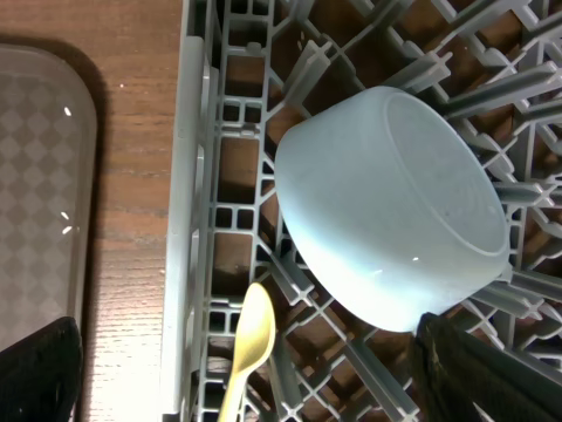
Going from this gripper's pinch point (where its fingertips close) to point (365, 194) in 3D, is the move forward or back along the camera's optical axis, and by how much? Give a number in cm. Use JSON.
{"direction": "forward", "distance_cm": 5.2}

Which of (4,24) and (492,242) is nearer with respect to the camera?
(492,242)

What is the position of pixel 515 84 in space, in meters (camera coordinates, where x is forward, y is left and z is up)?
(0.196, -0.113, 0.061)

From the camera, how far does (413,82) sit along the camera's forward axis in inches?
7.39

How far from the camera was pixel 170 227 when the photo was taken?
152mm

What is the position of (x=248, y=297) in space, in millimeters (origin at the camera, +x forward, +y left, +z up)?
(232, 20, -52)

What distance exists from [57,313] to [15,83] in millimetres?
155

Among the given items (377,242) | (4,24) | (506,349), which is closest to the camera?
(377,242)

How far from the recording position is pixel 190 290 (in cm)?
17.4

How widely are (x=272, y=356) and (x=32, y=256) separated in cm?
17.0

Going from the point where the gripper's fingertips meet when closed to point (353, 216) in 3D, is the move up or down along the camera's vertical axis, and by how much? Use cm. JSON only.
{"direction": "up", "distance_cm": 3.2}

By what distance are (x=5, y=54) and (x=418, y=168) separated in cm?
25.4

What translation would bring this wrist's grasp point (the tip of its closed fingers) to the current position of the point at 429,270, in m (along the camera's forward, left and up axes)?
(0.053, -0.065, 0.013)

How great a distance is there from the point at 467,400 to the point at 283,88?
197mm

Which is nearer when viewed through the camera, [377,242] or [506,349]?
[377,242]

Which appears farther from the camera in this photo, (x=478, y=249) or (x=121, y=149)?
(x=121, y=149)

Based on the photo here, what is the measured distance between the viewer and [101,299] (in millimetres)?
247

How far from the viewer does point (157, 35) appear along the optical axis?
241 mm

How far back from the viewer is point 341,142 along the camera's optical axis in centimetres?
15.6

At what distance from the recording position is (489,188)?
0.191 m

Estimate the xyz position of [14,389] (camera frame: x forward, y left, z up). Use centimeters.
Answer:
(6.3, 4.8, -3.2)

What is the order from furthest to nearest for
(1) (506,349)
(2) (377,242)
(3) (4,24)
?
(1) (506,349) → (3) (4,24) → (2) (377,242)

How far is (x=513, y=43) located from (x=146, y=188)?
0.260 m

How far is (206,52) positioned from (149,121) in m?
0.089

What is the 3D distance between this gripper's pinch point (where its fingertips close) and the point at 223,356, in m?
0.175

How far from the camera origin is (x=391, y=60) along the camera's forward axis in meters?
0.253

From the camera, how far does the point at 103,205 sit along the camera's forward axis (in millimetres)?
243
